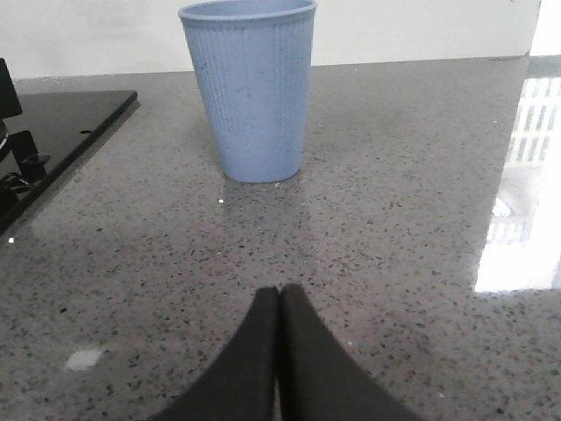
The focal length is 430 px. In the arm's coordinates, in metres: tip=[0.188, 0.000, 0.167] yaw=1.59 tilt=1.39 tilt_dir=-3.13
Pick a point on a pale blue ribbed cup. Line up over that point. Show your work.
Pale blue ribbed cup: at (250, 46)
Going straight down, the gripper lands: below the image
Offset right in the image ≈ -0.017 m
Offset up in the image ≈ 0.159 m
Image right, in the arm's axes = (cos(yaw), sin(yaw)) = (cos(1.59), sin(1.59)) = (-0.019, 1.000)
Image up, in the arm's axes = (-sin(yaw), cos(yaw)) = (-1.000, -0.019)
Move = offset right * image right + offset up * image up = -0.017 * (-0.019, 1.000) + 0.159 * (-1.000, -0.019) = (-0.159, -0.020) m
Goal = tip + move = (0.188, 0.000) + (-0.159, -0.020) = (0.029, -0.020) m
Length of the move = sqrt((-0.159)^2 + (-0.020)^2) = 0.160 m
Already lined up (within 0.02 m)? 0.160 >= 0.02, so no
